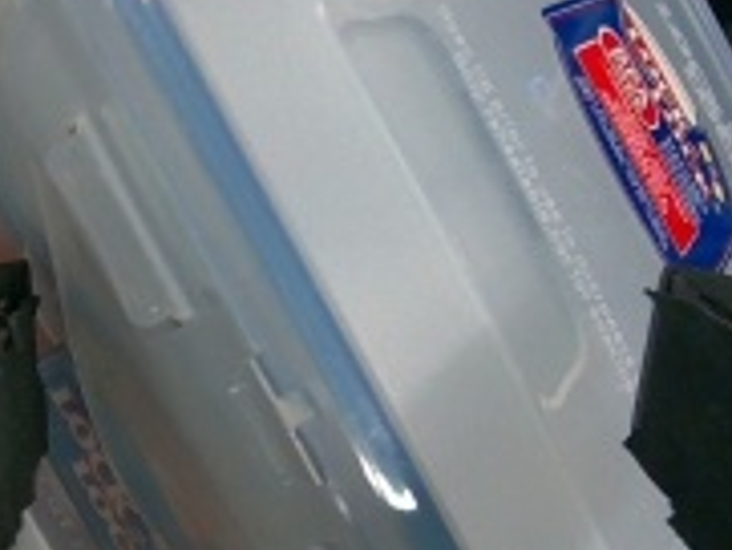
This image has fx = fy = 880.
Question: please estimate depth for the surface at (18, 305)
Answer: about 7.9 cm

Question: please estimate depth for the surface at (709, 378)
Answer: about 9.1 cm

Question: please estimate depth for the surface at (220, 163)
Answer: about 8.0 cm

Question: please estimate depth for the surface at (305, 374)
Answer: about 8.1 cm

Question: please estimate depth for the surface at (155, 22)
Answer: about 7.9 cm

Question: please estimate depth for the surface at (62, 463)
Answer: about 9.3 cm

